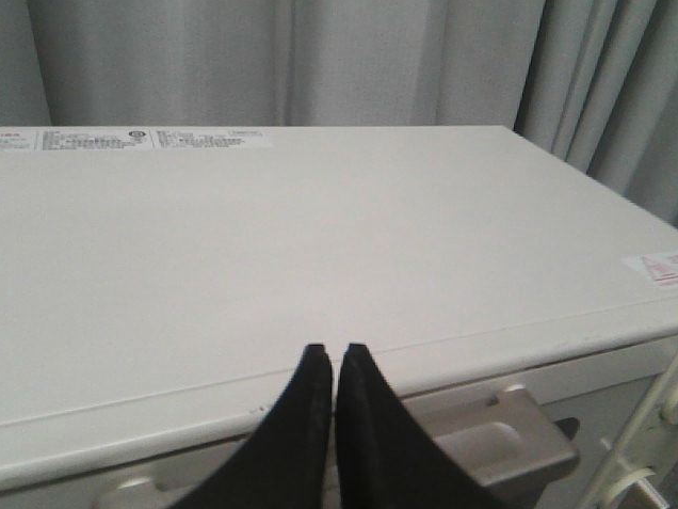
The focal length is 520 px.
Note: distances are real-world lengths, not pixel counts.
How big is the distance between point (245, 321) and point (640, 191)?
23.30 inches

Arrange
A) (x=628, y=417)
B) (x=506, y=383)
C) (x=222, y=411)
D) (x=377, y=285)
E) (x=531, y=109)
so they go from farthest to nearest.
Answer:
1. (x=531, y=109)
2. (x=628, y=417)
3. (x=377, y=285)
4. (x=506, y=383)
5. (x=222, y=411)

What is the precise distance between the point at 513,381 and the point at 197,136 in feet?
0.701

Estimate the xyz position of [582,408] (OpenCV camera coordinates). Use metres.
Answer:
(0.098, 0.061, 0.216)

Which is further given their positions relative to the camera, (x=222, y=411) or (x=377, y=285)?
(x=377, y=285)

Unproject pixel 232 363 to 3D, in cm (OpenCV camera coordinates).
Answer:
(-3.1, 3.2, 15.5)

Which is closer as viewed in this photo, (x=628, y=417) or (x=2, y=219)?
(x=2, y=219)

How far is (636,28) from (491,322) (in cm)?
45.2

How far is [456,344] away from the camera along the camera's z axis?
0.177 metres

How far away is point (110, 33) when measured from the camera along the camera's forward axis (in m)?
0.359

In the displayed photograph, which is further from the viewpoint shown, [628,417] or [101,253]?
[628,417]

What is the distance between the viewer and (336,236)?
8.88 inches

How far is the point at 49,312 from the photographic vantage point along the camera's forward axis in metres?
0.166

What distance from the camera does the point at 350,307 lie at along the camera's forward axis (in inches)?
7.27

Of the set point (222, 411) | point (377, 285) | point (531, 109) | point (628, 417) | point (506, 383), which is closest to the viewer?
point (222, 411)

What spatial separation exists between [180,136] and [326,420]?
24.7 centimetres

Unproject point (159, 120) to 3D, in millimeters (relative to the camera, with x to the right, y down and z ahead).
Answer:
(-131, -98, 382)

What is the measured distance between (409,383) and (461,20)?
0.396 meters

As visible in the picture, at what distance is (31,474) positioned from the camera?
0.398ft

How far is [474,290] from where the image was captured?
0.201 meters

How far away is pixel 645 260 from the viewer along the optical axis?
9.19 inches

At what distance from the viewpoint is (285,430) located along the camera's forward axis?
0.079m

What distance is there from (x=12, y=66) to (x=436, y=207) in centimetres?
29.0
